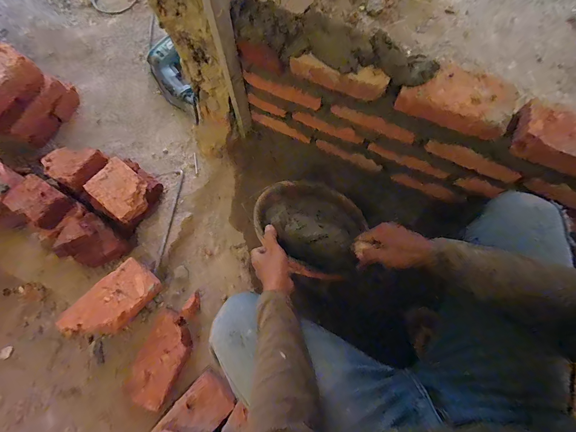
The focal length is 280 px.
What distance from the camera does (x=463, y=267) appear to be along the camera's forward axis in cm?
41.5

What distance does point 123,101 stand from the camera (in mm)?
876

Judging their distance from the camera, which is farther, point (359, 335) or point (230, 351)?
point (359, 335)

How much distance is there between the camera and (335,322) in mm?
723

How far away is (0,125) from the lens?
707mm

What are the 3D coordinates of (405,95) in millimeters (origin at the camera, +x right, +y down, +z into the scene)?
(215, -220, 511)

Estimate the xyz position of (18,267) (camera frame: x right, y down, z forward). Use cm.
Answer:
(-71.7, 13.7, 74.2)

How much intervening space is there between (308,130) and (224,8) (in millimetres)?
332

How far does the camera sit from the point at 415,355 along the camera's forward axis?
26.54 inches

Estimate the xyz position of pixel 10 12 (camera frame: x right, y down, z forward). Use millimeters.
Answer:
(-932, -683, 937)

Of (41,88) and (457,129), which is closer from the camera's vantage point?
(457,129)

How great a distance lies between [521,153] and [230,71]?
1.927 ft

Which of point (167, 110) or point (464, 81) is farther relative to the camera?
point (167, 110)

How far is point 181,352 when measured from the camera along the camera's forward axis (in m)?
0.655

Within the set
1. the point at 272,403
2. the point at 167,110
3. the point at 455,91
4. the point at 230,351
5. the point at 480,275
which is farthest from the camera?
the point at 167,110

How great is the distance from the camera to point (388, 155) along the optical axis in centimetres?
68.0

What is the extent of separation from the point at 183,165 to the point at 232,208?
18.4 cm

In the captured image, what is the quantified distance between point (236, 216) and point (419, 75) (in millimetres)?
539

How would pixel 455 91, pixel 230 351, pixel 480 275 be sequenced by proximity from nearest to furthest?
pixel 480 275
pixel 230 351
pixel 455 91

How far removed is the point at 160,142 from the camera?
83.7 centimetres

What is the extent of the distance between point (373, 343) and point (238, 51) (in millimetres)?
737

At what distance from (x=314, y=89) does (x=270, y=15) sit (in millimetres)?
153

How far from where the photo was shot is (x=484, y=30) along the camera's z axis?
35.20 inches
